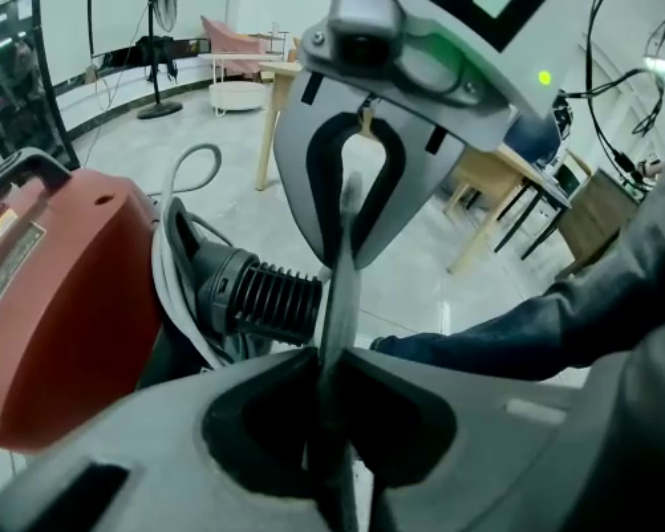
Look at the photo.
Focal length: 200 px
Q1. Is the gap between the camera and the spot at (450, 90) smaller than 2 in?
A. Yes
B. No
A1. B.

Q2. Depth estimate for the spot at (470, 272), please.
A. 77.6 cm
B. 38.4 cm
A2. A.

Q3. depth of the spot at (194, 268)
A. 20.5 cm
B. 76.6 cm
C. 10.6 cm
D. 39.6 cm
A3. C.

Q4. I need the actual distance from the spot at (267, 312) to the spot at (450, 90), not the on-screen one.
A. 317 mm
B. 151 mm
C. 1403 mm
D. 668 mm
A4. B.

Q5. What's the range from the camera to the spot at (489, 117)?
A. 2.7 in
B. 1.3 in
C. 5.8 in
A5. A.

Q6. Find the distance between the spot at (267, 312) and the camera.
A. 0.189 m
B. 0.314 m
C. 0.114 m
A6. C.

